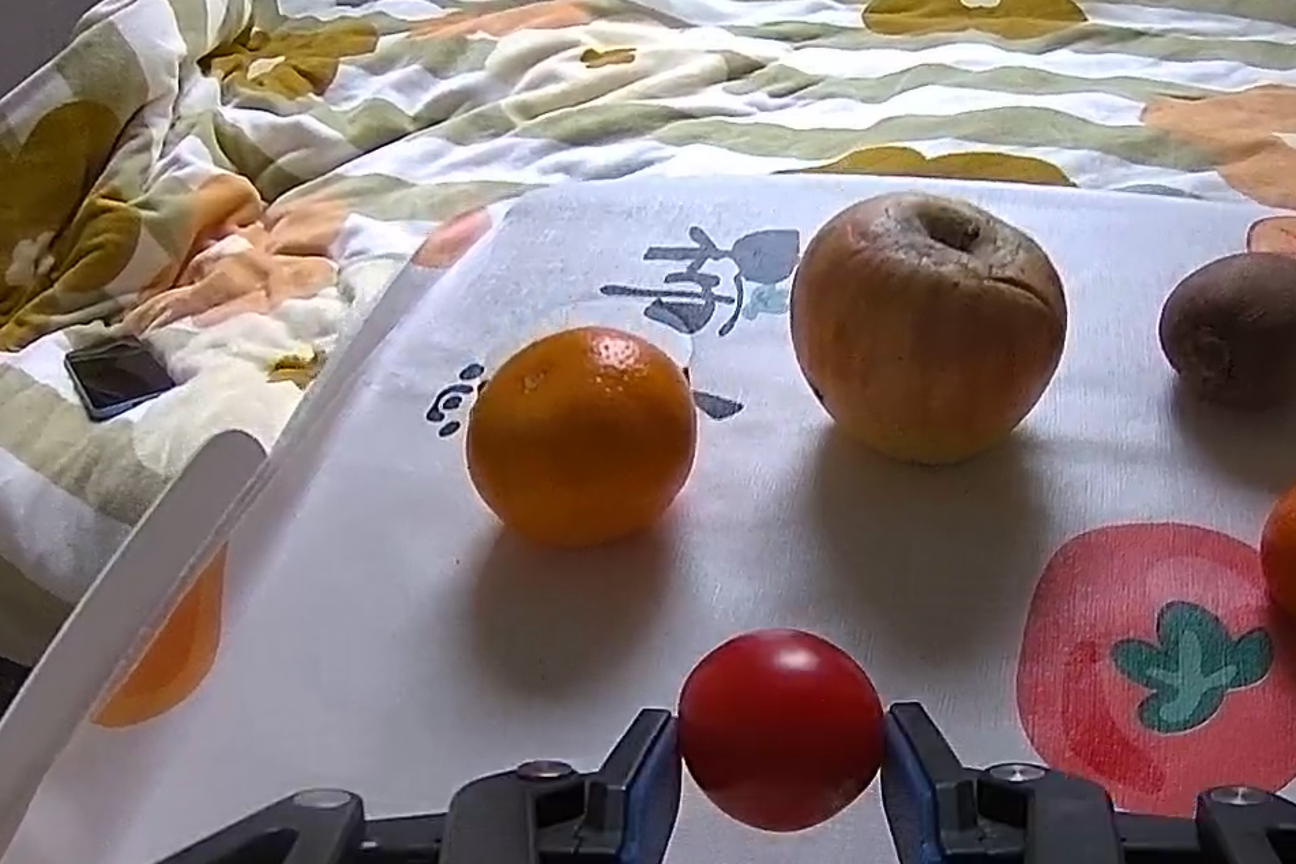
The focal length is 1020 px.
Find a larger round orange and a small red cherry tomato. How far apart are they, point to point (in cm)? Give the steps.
Larger round orange: pixel (583, 435), depth ≈ 24.3 cm
Small red cherry tomato: pixel (781, 728), depth ≈ 14.1 cm
Difference across the image ≈ 6.8 cm
Depth difference = 24.3 - 14.1 = 10.2 cm
Distance = √(difference across the image² + depth difference²) = √(6.8² + 10.2²) = 12.3 cm
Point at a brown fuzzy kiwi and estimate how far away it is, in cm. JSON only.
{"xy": [1247, 330], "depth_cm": 26.7}
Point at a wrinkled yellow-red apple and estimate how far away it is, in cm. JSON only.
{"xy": [927, 326], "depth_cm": 23.8}
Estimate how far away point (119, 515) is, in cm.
59.2
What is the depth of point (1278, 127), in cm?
84.0
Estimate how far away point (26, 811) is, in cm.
17.9
